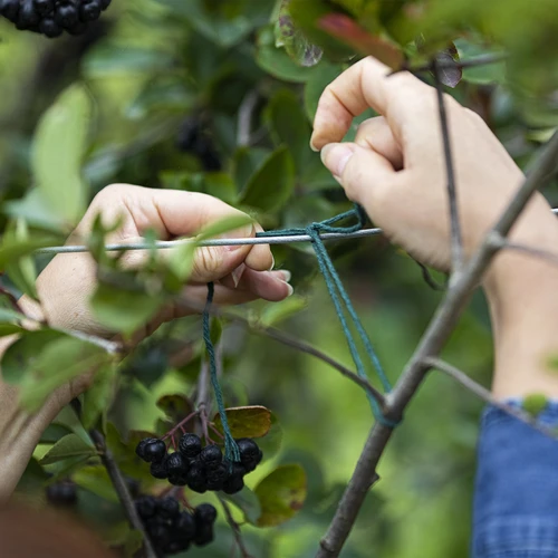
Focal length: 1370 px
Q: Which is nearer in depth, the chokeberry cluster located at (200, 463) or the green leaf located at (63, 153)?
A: The green leaf sits closer.
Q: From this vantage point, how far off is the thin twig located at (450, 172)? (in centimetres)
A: The camera is 48.7 centimetres from the thin twig located at (450, 172).
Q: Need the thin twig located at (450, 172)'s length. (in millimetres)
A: Maybe 75 millimetres.
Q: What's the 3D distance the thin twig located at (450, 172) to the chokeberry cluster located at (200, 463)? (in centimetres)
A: Somewhere around 21.8 centimetres.
